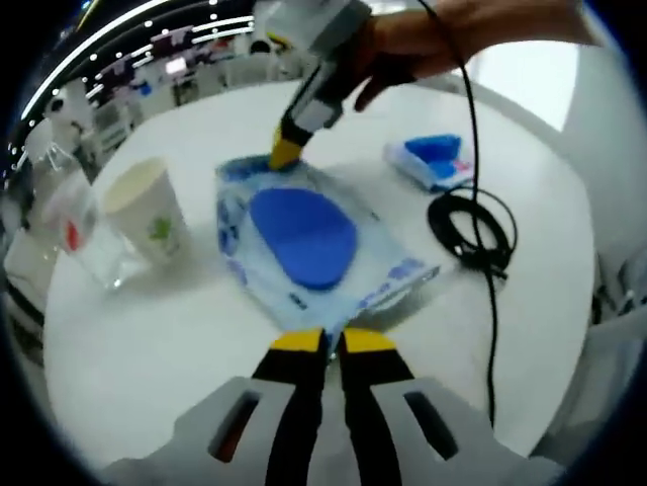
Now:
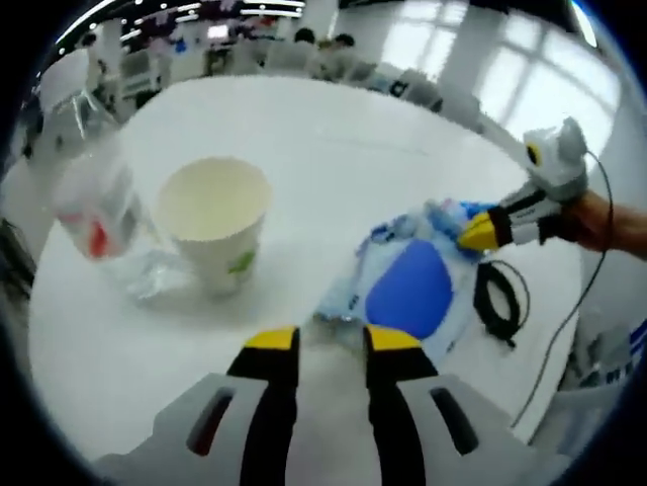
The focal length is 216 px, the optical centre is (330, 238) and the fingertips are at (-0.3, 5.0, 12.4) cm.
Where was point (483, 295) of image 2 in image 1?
[448, 228]
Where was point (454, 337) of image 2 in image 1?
[403, 281]
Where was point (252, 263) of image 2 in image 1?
[173, 233]
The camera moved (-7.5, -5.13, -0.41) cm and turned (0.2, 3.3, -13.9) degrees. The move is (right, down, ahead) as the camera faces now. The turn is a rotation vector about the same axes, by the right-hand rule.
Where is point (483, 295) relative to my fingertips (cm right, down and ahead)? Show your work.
Match in image 1: (448, 228)
Lens distortion: too large to triangulate
Depth by eye ≈ 20.2 cm
Right of the camera ≈ 18.1 cm
Down from the camera ≈ 6.7 cm
From the fingertips = (right, down, depth) − fingertips = (18.1, 6.7, 20.2) − (-0.3, 5.0, 12.4) = (18.4, 1.7, 7.8) cm
Is that point where the fingertips would close? no
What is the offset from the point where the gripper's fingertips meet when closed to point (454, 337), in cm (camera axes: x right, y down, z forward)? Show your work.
Match in image 1: (403, 281)
Lens distortion: too large to triangulate
Depth by eye ≈ 15.9 cm
Right of the camera ≈ 11.4 cm
Down from the camera ≈ 9.1 cm
From the fingertips = (right, down, depth) − fingertips = (11.4, 9.1, 15.9) − (-0.3, 5.0, 12.4) = (11.7, 4.1, 3.5) cm
Is that point where the fingertips would close? no
